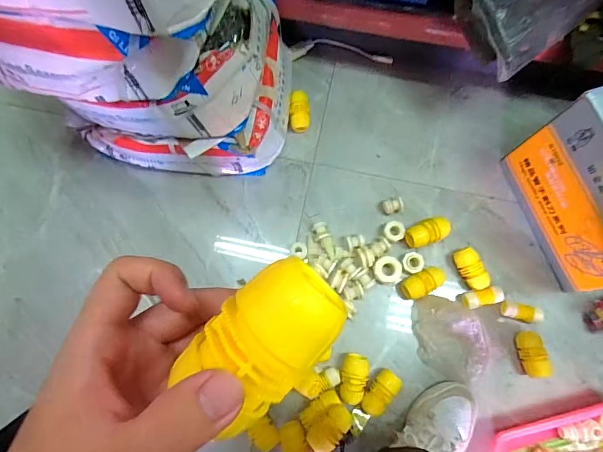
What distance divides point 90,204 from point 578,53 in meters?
0.956

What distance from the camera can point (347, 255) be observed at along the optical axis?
0.710m

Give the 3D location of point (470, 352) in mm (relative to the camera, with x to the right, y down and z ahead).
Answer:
(311, 234, 671)

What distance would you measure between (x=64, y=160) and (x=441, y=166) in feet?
2.591

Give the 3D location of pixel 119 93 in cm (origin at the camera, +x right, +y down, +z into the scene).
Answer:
(-25.0, -18.2, 50.1)

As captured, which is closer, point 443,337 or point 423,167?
point 443,337

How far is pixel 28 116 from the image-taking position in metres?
0.780

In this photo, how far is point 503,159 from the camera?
2.459 ft

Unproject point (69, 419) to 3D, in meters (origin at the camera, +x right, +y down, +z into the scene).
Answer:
(-0.087, 0.072, 0.136)

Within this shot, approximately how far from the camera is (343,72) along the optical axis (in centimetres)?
80.0

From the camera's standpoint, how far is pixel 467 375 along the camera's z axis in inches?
26.10

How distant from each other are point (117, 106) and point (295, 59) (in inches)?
16.35

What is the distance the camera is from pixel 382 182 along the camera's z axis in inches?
29.81

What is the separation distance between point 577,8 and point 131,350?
77.7 centimetres

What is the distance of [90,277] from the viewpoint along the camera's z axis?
2.329 ft

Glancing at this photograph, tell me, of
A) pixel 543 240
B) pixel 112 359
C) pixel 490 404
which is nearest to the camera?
pixel 112 359

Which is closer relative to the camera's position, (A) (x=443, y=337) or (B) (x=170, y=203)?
(A) (x=443, y=337)

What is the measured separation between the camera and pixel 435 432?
0.579 meters

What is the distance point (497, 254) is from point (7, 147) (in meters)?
1.048

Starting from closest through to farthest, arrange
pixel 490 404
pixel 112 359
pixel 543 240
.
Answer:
pixel 112 359 → pixel 490 404 → pixel 543 240

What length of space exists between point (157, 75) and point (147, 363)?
43.7 cm

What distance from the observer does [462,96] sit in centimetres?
78.8

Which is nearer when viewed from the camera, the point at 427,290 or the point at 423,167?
the point at 427,290
